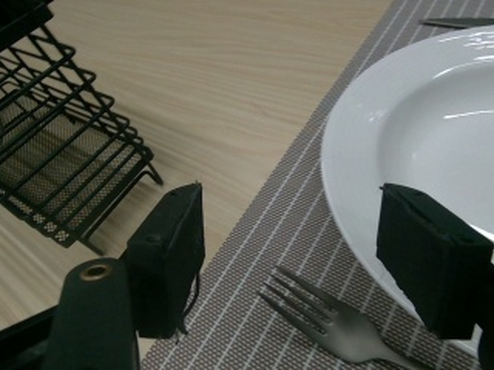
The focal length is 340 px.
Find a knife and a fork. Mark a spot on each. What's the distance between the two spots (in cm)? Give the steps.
Knife: pixel (454, 22), depth: about 28.2 cm
Fork: pixel (343, 330), depth: about 15.8 cm
Offset in the image plane: about 24.2 cm
Depth offset = 28.2 - 15.8 = 12.4 cm
Straight-line distance = sqrt(offset in the image plane^2 + depth offset^2) = sqrt(24.2^2 + 12.4^2) = 27.2 cm
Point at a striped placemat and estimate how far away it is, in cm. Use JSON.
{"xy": [286, 235], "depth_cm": 20.2}
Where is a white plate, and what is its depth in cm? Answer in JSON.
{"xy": [459, 124], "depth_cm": 21.4}
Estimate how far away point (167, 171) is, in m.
0.255
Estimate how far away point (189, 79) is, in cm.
32.0
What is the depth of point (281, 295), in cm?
17.9
